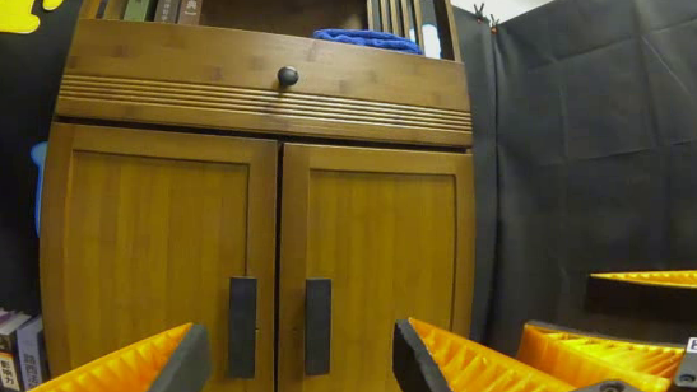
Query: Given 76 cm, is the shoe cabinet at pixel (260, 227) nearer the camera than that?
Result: yes
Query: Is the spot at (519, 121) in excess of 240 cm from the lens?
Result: no
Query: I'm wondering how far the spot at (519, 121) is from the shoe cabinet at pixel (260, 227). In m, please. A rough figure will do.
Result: Roughly 1.12 m.
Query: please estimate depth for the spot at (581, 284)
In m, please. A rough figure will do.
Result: 1.01 m.
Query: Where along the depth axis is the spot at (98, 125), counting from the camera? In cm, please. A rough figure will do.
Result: Approximately 41 cm.
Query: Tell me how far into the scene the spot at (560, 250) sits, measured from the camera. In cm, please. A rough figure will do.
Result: Approximately 110 cm.
